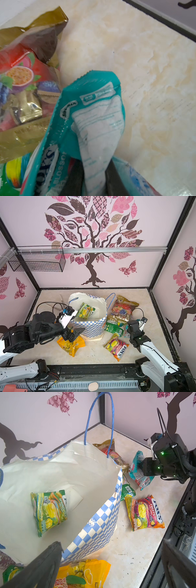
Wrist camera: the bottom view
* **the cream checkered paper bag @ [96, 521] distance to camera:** 20.5 cm
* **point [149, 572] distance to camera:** 35.9 cm
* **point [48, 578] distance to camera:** 8.7 cm
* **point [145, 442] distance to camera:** 73.9 cm
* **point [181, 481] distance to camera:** 30.5 cm
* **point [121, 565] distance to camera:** 37.7 cm
